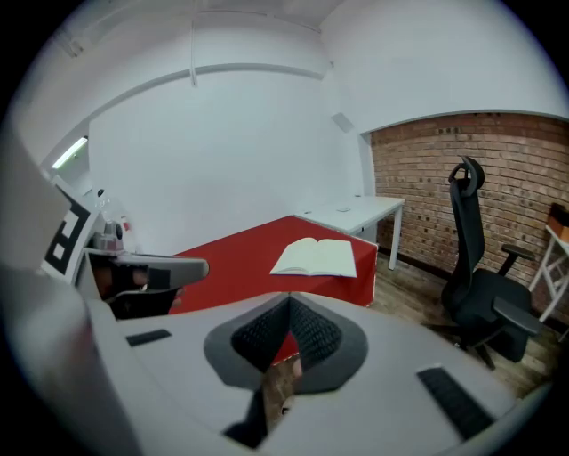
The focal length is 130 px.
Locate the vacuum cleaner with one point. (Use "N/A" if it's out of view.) N/A
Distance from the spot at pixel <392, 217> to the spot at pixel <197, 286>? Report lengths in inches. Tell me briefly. Roughly 71.6 in in a straight line.
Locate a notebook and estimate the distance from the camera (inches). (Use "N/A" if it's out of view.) <318, 256>, 19.5 in
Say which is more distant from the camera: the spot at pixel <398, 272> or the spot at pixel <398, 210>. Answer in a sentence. The farther one is the spot at pixel <398, 272>.
